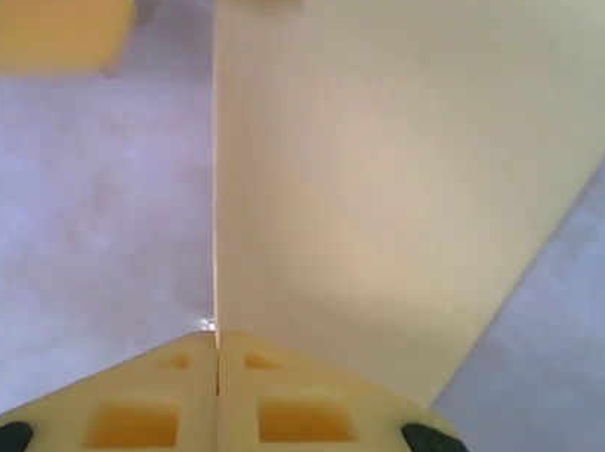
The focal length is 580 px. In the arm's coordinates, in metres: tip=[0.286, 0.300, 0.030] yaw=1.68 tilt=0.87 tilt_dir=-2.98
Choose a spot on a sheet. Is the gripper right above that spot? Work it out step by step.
Sheet: at (440, 121)
Spot straight below the gripper: (228, 367)
Error right in the picture ≈ 0.048 m
Error up in the picture ≈ 0.051 m
Picture right, in the arm's axes = (cos(yaw), sin(yaw)) = (cos(1.68), sin(1.68)) = (-0.109, 0.994)
Picture up, in the arm's axes = (-sin(yaw), cos(yaw)) = (-0.994, -0.109)
Move = error right × picture right + error up × picture up = 0.048 × (-0.109, 0.994) + 0.051 × (-0.994, -0.109) = (-0.056, 0.042) m
Goal = tip + move = (0.286, 0.300) + (-0.056, 0.042) = (0.230, 0.342) m
Distance to move = √((-0.056)² + 0.042²) = 0.070 m
Lined up (within 0.02 m)? 0.070 ≥ 0.02, so no
